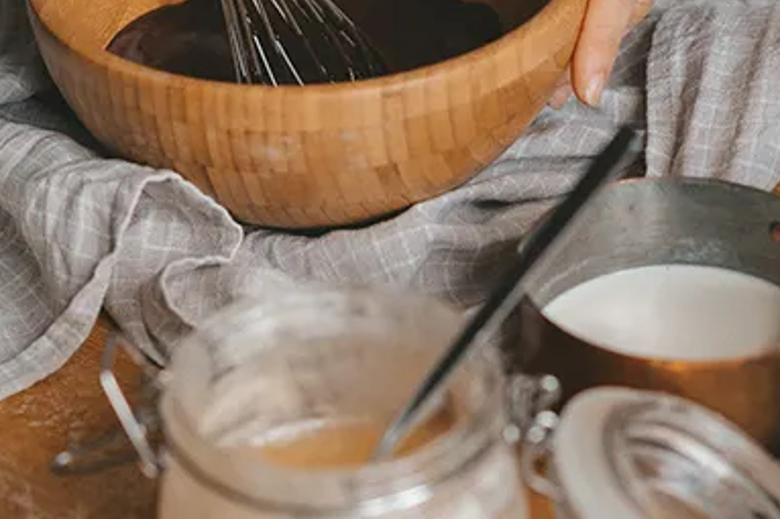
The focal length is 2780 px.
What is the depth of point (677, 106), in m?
1.239
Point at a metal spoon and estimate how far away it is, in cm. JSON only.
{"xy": [506, 292], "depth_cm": 96.0}
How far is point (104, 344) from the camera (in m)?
1.161
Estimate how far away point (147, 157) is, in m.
1.133
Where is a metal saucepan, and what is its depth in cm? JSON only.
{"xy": [762, 253], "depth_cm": 107.3}
